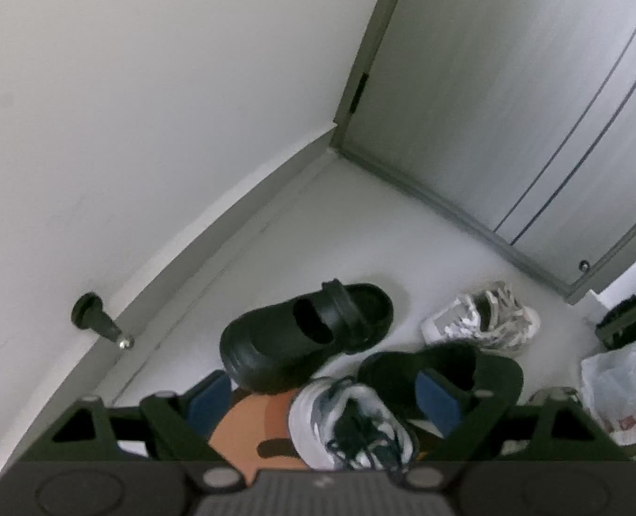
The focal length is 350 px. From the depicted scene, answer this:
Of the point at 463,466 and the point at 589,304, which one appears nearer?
the point at 463,466

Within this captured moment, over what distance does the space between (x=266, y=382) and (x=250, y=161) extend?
0.323m

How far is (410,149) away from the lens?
28.08 inches

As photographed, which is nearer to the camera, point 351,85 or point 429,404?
point 429,404

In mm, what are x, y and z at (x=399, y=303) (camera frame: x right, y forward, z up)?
(128, 536, -70)

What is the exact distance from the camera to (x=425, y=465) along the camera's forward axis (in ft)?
0.188

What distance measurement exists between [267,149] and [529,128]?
0.496 meters

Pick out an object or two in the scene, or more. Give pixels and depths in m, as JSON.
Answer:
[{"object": "white-and-black sneaker", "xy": [350, 424], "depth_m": 0.289}, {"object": "orange mat", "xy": [252, 427], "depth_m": 0.354}, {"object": "black strap clog", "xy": [308, 333], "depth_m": 0.391}]

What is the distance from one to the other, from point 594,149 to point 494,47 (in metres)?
0.274

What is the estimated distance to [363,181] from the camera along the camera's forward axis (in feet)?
2.380

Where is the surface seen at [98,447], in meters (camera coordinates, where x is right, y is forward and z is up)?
(-0.052, 0.060, -0.042)

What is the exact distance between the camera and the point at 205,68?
30.8cm

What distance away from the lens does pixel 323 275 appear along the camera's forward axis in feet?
1.734

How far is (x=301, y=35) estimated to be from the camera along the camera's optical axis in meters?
0.426

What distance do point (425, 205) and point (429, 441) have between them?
49.9cm

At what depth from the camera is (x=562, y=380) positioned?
20.83 inches

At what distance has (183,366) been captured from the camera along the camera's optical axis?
1.250ft

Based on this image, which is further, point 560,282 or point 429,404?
point 560,282
